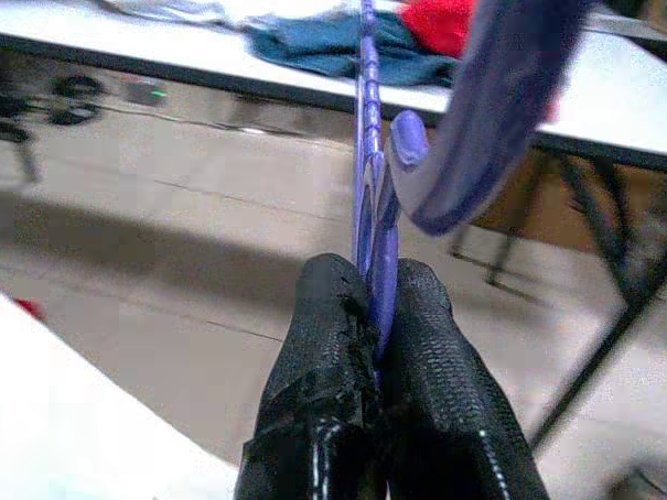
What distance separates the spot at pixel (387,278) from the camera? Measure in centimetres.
7.5cm.
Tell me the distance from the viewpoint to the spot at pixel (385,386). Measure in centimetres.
6.7cm.
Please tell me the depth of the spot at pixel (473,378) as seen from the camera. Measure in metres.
0.061m.
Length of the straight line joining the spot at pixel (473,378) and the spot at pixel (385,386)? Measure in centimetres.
1.3cm.
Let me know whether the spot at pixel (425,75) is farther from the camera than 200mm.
Yes.
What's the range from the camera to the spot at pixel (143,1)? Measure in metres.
0.600m.
